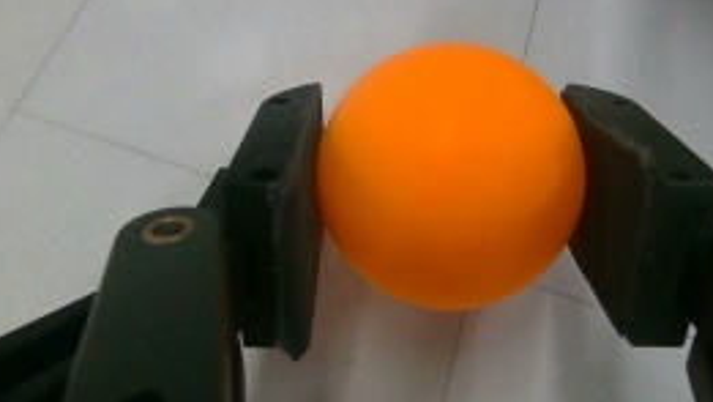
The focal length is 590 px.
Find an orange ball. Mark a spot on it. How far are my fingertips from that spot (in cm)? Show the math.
Where the fingertips would meet: at (429, 160), depth ≈ 10.8 cm
Orange ball: at (449, 176), depth ≈ 6.9 cm
Forward = object depth − fingertip depth = 6.9 − 10.8 = -3.9 cm
Right of the fingertips ≈ 0.1 cm
Down from the fingertips ≈ 0.4 cm
Straight-line distance = √(forward² + right² + down²) = √((-3.9)² + 0.1² + 0.4²) = 3.9 cm
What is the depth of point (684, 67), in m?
0.145
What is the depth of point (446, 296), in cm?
7.7
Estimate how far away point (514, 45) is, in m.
0.138
